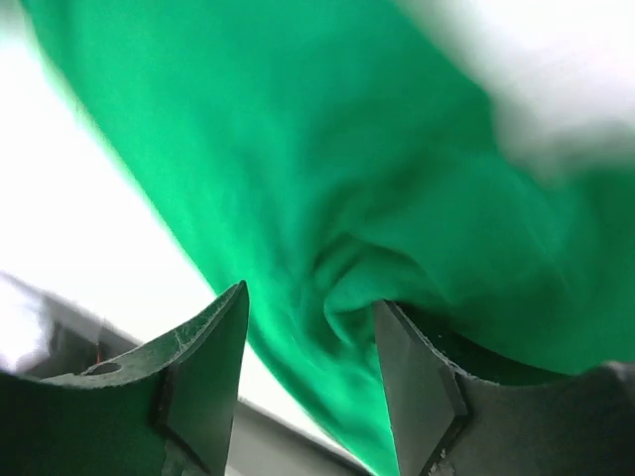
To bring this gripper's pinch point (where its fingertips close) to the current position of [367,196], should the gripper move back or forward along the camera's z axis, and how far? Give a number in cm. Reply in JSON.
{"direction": "back", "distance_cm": 2.7}

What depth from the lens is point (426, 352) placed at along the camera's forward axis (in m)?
0.083

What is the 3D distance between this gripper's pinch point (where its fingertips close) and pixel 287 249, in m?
0.019

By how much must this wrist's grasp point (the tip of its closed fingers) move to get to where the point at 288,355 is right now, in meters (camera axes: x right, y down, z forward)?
(-0.011, 0.034, 0.032)

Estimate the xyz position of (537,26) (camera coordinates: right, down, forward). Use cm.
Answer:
(5.0, -4.8, 8.7)

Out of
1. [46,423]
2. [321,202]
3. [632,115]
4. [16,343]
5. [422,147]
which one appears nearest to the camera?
[46,423]

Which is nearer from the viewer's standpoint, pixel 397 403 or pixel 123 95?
pixel 397 403

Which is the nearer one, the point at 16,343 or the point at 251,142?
the point at 251,142

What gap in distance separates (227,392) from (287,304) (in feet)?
0.178

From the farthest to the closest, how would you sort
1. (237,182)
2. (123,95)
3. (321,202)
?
(123,95)
(237,182)
(321,202)

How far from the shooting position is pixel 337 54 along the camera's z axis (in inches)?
4.32

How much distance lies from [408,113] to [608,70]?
4.5 centimetres

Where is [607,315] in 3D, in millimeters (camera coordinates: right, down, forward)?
(75, 20, 99)

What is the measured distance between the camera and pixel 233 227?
168mm

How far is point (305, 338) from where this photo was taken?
0.161 meters

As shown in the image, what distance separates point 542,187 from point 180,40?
0.130 meters

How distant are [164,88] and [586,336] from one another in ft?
0.560

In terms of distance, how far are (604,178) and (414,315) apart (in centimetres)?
5.8

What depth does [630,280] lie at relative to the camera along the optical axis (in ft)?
0.305

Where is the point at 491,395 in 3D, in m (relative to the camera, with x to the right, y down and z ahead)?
(0.023, 0.021, 0.051)

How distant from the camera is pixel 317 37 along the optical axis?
11.1 centimetres

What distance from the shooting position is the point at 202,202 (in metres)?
0.175

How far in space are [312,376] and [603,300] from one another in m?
0.119

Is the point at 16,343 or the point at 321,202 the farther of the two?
the point at 16,343

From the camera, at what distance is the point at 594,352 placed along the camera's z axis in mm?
104

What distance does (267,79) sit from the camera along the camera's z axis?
12.7 centimetres

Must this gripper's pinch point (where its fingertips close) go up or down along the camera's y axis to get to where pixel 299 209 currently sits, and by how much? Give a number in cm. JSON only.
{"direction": "up", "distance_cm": 3.1}
